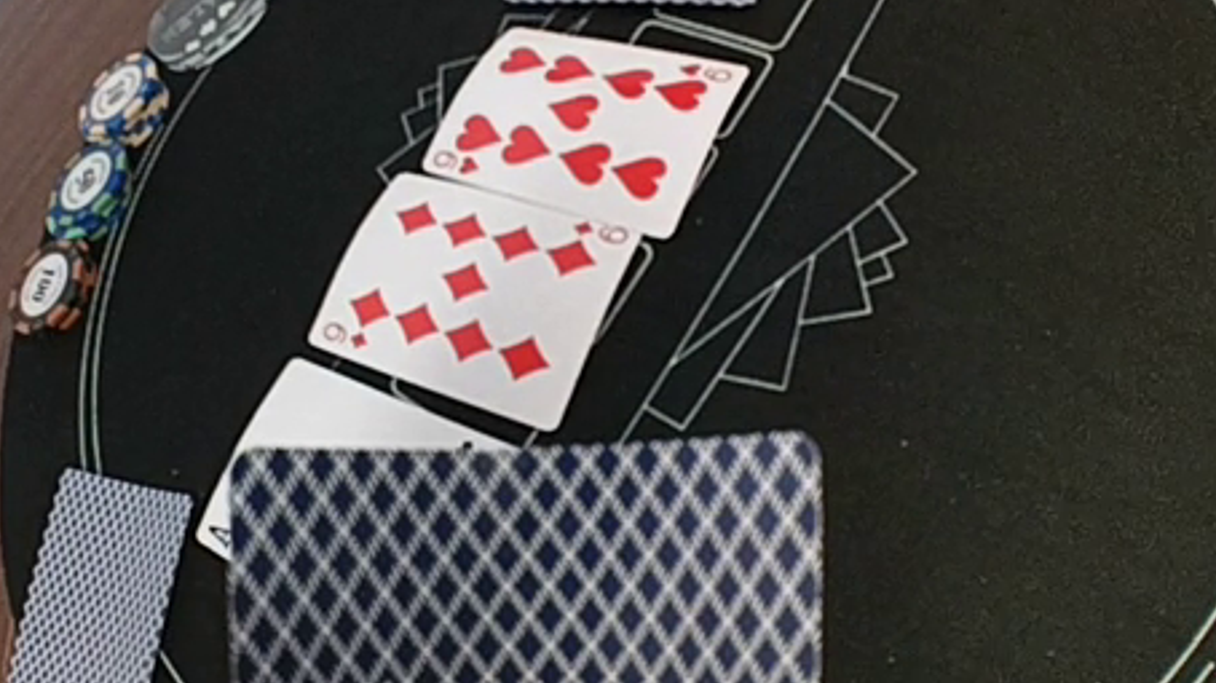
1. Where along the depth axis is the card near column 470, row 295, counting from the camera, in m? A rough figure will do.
0.25 m
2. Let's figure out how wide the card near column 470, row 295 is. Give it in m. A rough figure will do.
0.06 m
